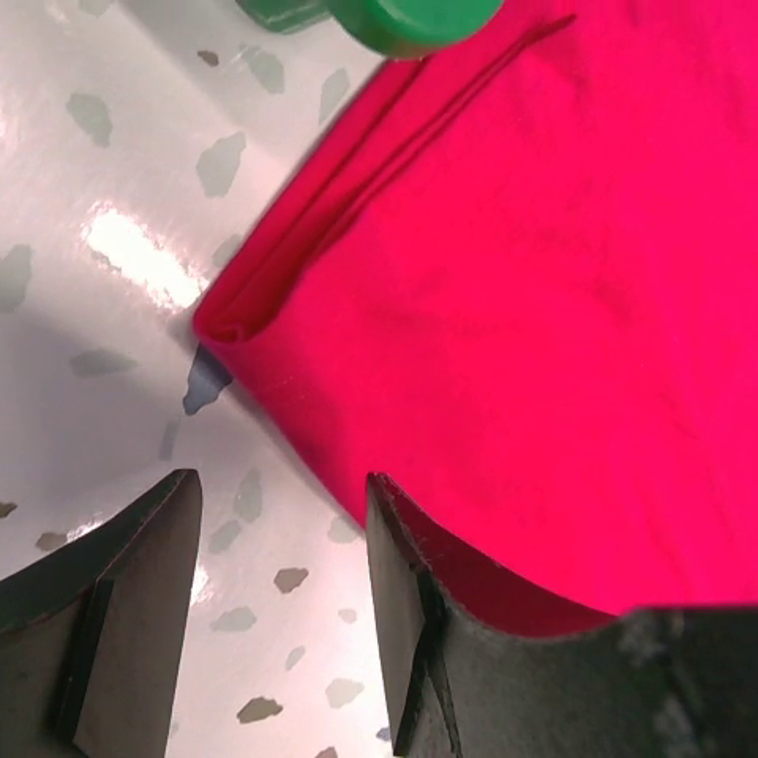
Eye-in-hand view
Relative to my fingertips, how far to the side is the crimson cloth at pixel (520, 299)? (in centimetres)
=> 8 centimetres to the right, roughly.
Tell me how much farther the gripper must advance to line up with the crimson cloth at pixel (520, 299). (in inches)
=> About 3 inches.
